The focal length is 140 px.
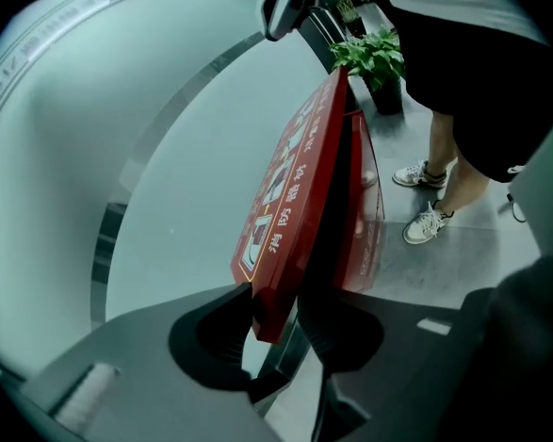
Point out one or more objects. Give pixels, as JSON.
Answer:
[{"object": "lid", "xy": [296, 190]}]

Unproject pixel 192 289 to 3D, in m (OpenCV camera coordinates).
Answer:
(-0.219, 0.184, 0.324)

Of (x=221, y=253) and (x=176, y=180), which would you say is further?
(x=221, y=253)

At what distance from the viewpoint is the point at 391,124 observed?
0.712 m

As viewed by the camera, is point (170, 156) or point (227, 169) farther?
point (227, 169)

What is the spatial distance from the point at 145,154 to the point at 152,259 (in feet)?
0.758

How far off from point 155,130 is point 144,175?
10.5 cm

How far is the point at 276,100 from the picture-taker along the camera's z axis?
1.430 feet

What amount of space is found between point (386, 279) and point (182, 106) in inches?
34.96

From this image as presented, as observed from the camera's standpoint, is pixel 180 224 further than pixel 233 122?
No

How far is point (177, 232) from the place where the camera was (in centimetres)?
28.9

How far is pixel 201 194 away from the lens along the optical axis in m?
0.317

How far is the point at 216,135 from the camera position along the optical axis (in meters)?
0.317

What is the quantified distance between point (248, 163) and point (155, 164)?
244mm

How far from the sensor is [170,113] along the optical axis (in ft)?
0.752

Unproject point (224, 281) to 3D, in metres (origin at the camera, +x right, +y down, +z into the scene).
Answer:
(-0.151, 0.179, 0.389)

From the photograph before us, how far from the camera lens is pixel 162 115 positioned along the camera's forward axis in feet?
0.715

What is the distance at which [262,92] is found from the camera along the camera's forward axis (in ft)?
1.272
